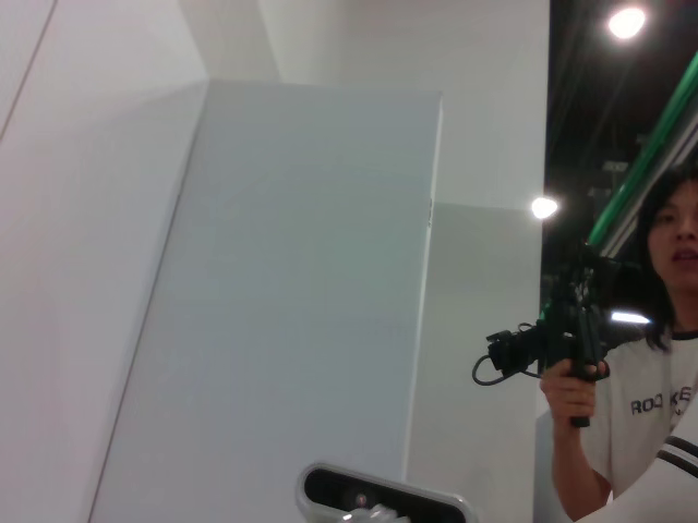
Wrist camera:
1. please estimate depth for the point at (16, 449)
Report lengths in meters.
approx. 0.67m
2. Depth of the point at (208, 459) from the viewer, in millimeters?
approx. 843mm
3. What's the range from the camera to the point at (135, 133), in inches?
approx. 34in
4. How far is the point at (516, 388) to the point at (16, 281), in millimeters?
approx. 1559mm
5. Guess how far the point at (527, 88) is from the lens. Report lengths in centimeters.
approx. 239cm
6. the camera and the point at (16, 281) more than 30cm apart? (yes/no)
yes
